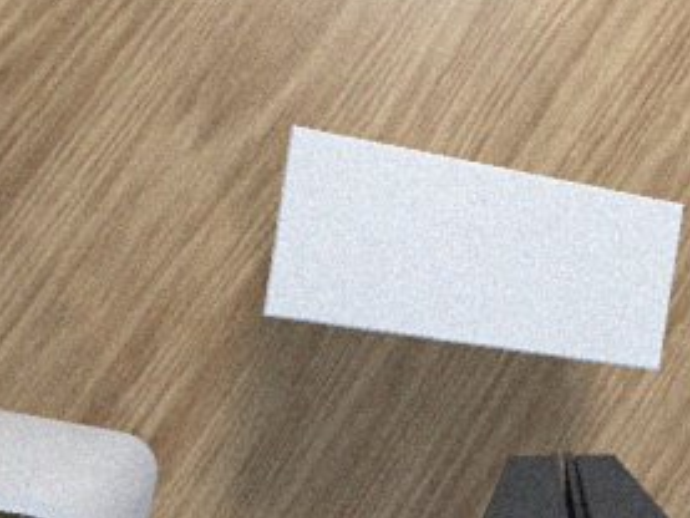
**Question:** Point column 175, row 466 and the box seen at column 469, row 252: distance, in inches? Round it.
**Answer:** around 6 in

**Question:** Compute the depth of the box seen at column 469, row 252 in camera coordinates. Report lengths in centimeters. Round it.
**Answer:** around 22 cm

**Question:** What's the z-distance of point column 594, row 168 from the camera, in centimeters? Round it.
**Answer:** around 30 cm

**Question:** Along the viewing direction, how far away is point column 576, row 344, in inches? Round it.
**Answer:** around 8 in

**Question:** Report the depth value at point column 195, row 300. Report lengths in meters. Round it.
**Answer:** around 0.29 m

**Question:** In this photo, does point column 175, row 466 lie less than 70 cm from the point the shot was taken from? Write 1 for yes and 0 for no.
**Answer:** 1

